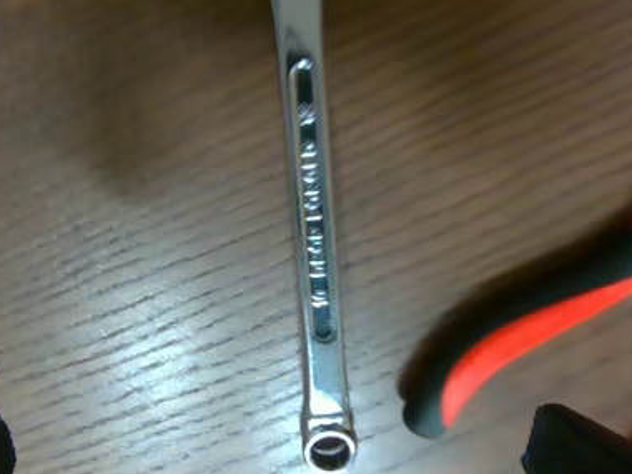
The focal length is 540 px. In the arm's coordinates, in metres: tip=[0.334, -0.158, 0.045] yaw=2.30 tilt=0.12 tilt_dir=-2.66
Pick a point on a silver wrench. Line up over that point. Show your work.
Silver wrench: pixel (330, 444)
Spot straight below the gripper: (259, 314)
Error right in the image ≈ 0.021 m
Error up in the image ≈ -0.040 m
Image right, in the arm's axes = (cos(yaw), sin(yaw)) = (cos(2.30), sin(2.30)) = (-0.666, 0.746)
Image up, in the arm's axes = (-sin(yaw), cos(yaw)) = (-0.746, -0.666)
Move = error right × image right + error up × image up = 0.021 × (-0.666, 0.746) + (-0.040) × (-0.746, -0.666) = (0.016, 0.042) m
Goal = tip + move = (0.334, -0.158) + (0.016, 0.042) = (0.350, -0.116) m
Length of the move = √(0.016² + 0.042²) = 0.045 m
Already lined up (within 0.02 m)? 0.045 ≥ 0.02, so no
